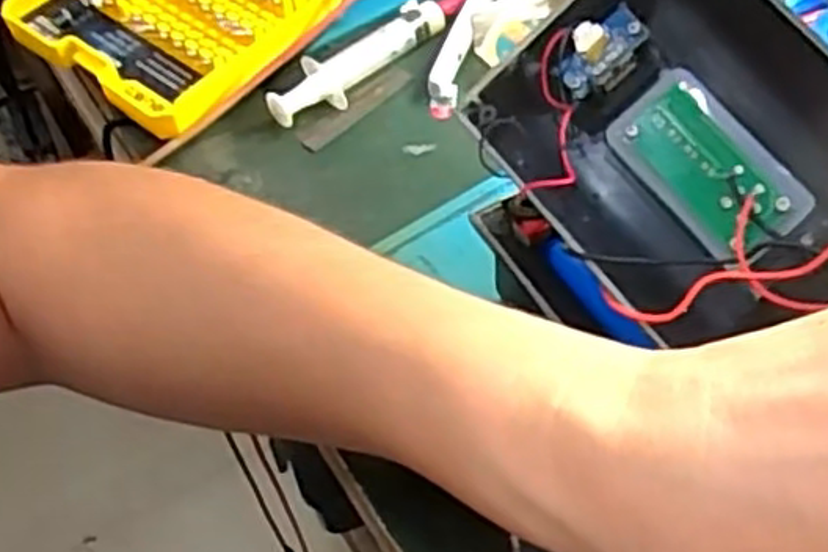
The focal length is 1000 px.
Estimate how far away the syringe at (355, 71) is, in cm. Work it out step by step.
Edge pixels: (269, 113), (445, 20)
Real span ≈ 8.5 cm
Span in the image = √((445 − 269)² + (113 − 20)²) = 199 px
Depth = focal length × real span / span in the image = 1000 × 8.5 / 199 = 42.7 cm
